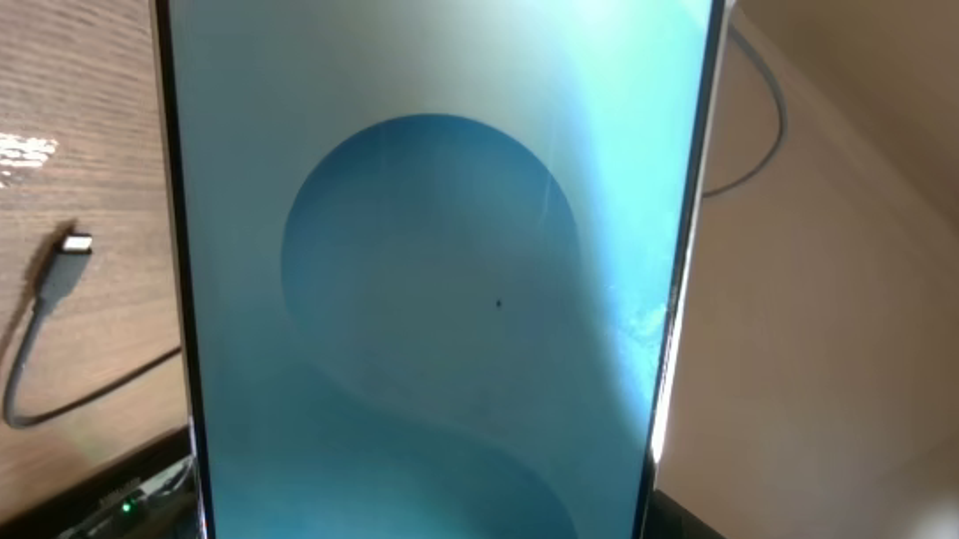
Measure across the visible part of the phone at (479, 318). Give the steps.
Actual size ≈ 6.9 cm
Edges: (182, 318), (677, 318)
Size in the image = 677 - 182 = 495 px
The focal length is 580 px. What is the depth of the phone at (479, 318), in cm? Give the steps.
Distance from the camera = focal length · actual size / size in the image = 580 · 6.9 / 495 = 8.1 cm
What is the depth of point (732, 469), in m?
0.825
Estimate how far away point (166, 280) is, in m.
0.268
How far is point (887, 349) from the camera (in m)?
0.732
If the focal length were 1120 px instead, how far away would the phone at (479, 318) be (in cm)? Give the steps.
Distance from the camera = focal length · actual size / size in the image = 1120 · 6.9 / 495 = 15.6 cm
